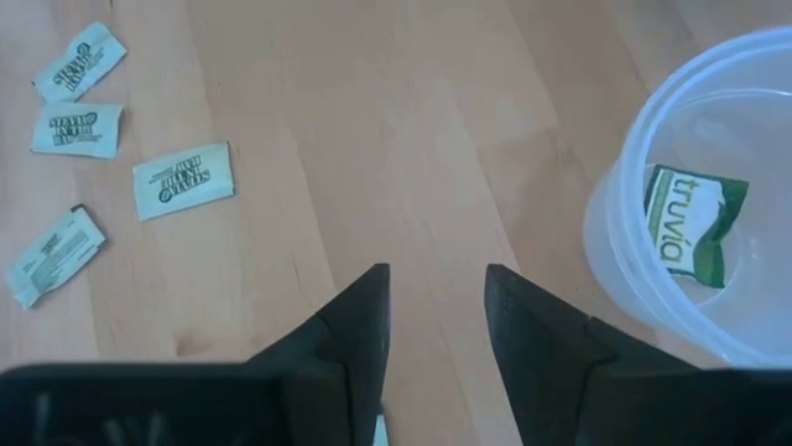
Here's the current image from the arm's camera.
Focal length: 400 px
1. Treating the image as a 2D array with row 0 at the bottom, is the green-and-white Truvia sachet near column 694, row 200 in a higher-numbered row than the white sachet near column 76, row 130?
no
2. Seen from the camera, does reaching the green-and-white Truvia sachet near column 694, row 200 from its left put the hand between the white sachet near column 76, row 130 and the green-and-white Truvia sachet near column 694, row 200?
yes
3. Trimming one side off the image so that the green-and-white Truvia sachet near column 694, row 200 is cut out, which side goes, the left or right?
right
4. If you push the pale sachet near column 182, row 180 sideways from its right side, as seen from the camera, does it move toward the gripper or away from the gripper?
away from the gripper
